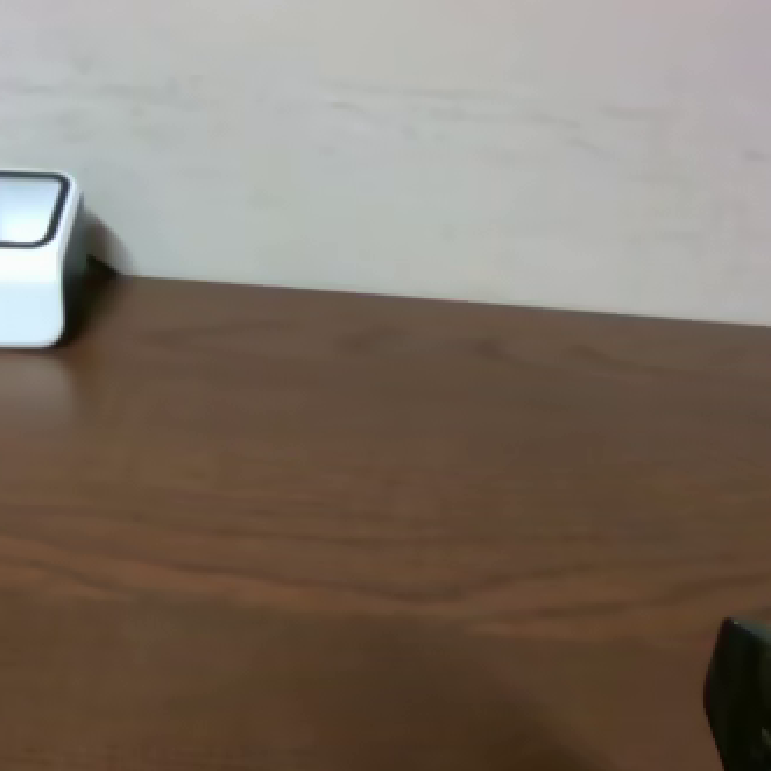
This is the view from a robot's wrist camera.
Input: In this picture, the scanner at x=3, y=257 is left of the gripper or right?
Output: Left.
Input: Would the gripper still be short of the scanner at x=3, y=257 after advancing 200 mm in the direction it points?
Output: Yes.
